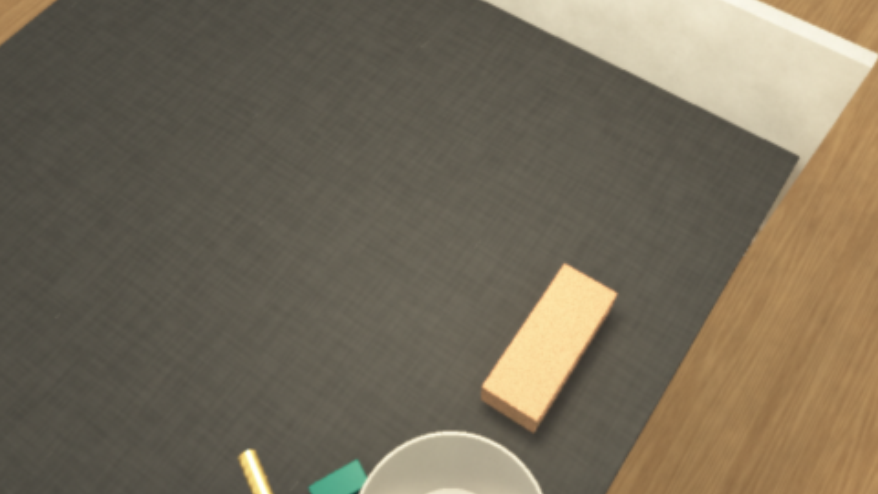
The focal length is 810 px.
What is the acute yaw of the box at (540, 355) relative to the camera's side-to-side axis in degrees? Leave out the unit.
56
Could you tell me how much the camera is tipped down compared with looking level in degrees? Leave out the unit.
61
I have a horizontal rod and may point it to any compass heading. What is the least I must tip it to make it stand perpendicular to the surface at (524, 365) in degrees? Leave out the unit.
90
